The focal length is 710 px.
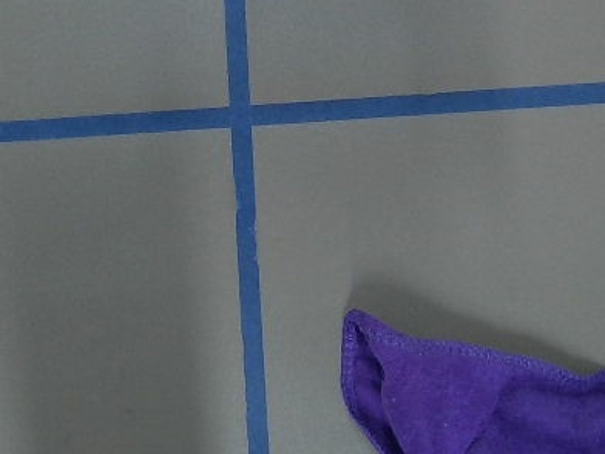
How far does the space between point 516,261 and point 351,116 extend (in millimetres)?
105

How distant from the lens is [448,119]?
343 mm

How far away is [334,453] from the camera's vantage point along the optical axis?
0.345 m

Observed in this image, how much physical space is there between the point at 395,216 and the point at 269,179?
0.063 metres

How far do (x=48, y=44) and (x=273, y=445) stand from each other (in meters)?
0.222

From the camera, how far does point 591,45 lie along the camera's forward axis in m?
0.342

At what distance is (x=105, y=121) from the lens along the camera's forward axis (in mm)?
343

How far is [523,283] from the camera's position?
0.344 m

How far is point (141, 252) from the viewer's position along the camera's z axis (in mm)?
343

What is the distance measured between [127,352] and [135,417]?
32 mm

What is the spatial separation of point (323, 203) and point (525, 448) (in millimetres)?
146

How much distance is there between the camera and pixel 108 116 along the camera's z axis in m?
0.343

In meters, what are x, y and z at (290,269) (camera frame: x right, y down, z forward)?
(-0.006, 0.020, 0.343)

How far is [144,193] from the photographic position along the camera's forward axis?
343 millimetres

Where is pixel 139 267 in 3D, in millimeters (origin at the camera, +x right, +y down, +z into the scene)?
(-79, 20, 343)

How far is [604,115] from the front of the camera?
1.124ft

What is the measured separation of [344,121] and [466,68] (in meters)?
0.063

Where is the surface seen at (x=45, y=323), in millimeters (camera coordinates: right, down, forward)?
(-125, 47, 343)
